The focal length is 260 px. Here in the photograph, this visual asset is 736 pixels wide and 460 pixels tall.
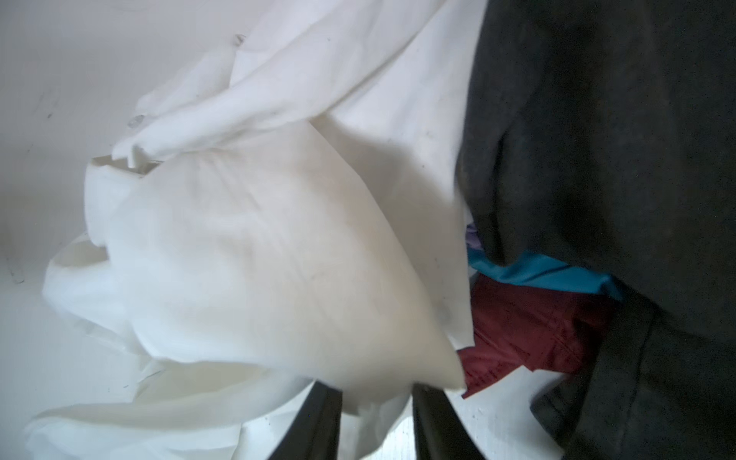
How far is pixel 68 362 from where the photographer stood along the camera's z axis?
9.06 inches

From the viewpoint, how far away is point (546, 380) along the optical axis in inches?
7.25

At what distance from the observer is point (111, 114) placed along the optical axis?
270 millimetres

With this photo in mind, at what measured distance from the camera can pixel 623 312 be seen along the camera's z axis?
0.488ft

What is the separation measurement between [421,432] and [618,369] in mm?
139

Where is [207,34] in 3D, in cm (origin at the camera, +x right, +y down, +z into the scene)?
(-17.8, -19.0, 27.5)

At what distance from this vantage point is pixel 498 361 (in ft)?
0.60

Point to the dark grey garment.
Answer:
(597,139)

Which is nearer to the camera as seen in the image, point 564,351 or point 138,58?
point 564,351

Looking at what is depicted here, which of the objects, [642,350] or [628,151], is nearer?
[628,151]

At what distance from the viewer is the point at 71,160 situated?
10.48 inches

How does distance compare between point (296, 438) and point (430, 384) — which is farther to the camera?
point (430, 384)

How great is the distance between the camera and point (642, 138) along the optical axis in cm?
7.8

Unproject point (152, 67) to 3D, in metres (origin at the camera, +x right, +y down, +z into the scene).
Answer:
(-0.237, -0.157, 0.275)

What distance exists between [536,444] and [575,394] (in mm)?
47

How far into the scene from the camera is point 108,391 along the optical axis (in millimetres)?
222

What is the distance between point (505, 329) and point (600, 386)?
53mm
